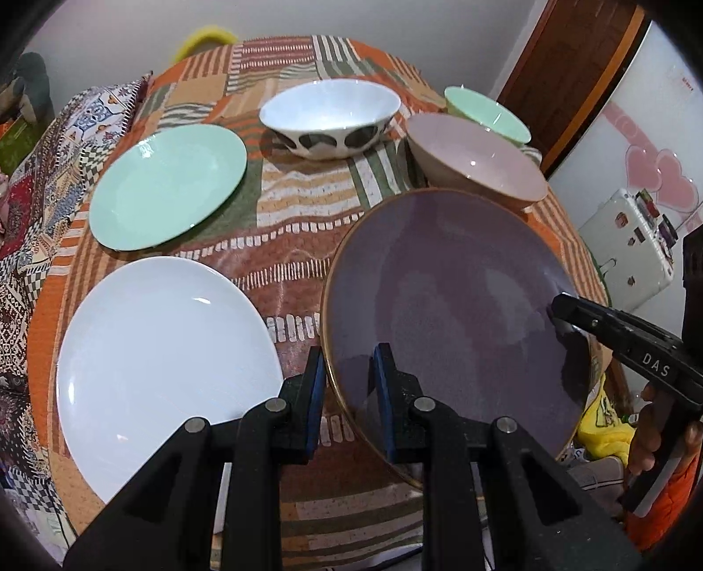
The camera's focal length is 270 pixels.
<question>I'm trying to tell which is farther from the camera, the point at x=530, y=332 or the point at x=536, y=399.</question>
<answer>the point at x=530, y=332</answer>
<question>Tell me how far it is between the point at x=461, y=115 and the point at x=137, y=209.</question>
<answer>~39.3 centimeters</answer>
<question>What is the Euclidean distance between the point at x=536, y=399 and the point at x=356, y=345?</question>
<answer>~12.8 centimeters</answer>
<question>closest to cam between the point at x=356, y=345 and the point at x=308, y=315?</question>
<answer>the point at x=356, y=345</answer>
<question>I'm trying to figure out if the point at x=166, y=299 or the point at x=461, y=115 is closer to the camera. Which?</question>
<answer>the point at x=166, y=299</answer>
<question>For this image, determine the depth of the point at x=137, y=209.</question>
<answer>~19.8 centimeters</answer>
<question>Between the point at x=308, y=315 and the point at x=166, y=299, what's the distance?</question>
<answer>~10.5 centimeters</answer>
